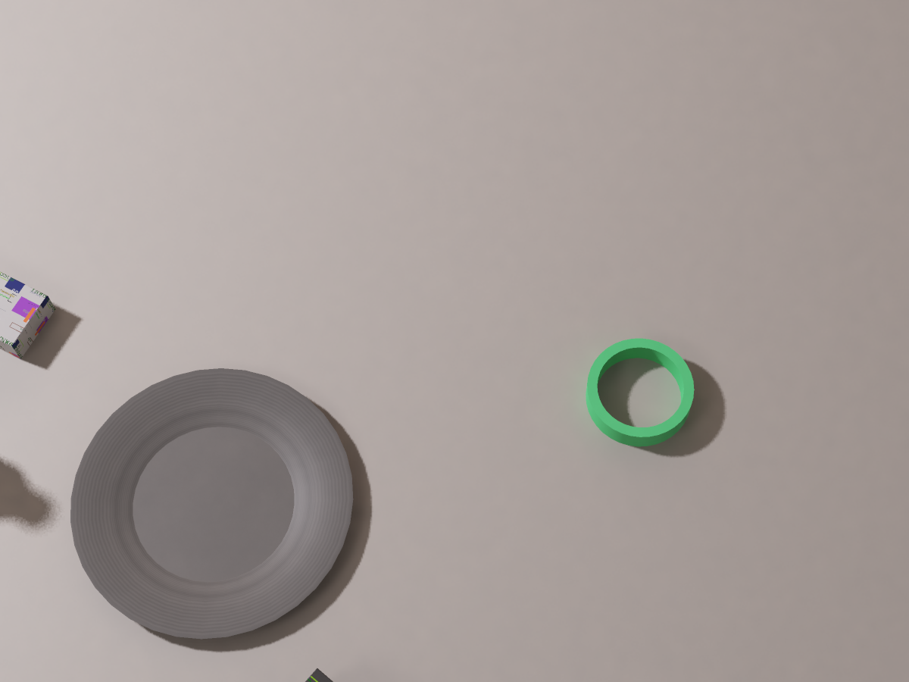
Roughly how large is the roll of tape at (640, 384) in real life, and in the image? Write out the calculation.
Physical span ≈ 9.7 cm
Edge pixels: (624, 443), (653, 340)
Span in the image = sqrt((653 - 624)^2 + (443 - 340)^2) = 107 px
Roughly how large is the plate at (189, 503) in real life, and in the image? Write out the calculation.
Physical span ≈ 24.4 cm
Edge pixels: (70, 503), (352, 503)
Span in the image = 352 - 70 = 282 px
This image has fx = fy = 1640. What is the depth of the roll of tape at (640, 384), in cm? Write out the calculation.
Depth = focal length * physical span / span in the image = 1640 * 9.7 / 107 = 148.7 cm
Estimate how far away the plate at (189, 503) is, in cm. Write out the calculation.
Depth = focal length * physical span / span in the image = 1640 * 24.4 / 282 = 141.9 cm
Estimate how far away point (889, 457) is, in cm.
143.9
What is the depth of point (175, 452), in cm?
145.0
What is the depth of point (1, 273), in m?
1.50
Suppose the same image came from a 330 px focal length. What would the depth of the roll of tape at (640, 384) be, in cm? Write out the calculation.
Depth = focal length * physical span / span in the image = 330 * 9.7 / 107 = 29.9 cm
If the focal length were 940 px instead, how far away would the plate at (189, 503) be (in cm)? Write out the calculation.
Depth = focal length * physical span / span in the image = 940 * 24.4 / 282 = 81.3 cm
